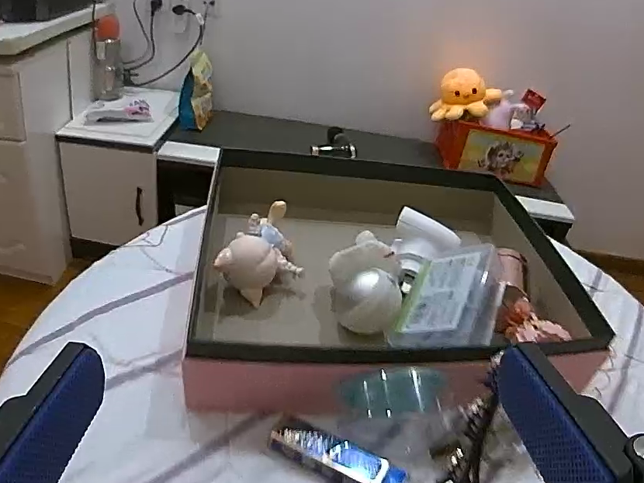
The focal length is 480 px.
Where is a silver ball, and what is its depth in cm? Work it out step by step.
Position in the image: (371, 301)
Edge pixels: (340, 324), (396, 284)
Span in the image = sqrt((396 - 340)^2 + (324 - 284)^2) = 69 px
Physical span: about 4.6 cm
Distance = focal length * physical span / span in the image = 480 * 4.6 / 69 = 32.0 cm
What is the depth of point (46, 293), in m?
1.26
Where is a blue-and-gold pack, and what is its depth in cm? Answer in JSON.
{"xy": [337, 463], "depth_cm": 22.9}
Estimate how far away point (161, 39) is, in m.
1.41
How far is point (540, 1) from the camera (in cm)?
126.0
